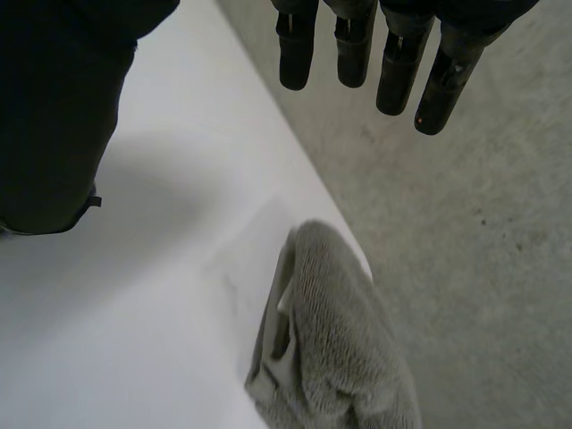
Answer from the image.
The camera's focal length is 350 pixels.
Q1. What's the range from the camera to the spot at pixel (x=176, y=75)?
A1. 34.5 centimetres

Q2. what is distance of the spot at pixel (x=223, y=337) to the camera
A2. 24.6 centimetres

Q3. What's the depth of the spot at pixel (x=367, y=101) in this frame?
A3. 56.5 centimetres

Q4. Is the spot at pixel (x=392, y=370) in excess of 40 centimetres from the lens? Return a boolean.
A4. False

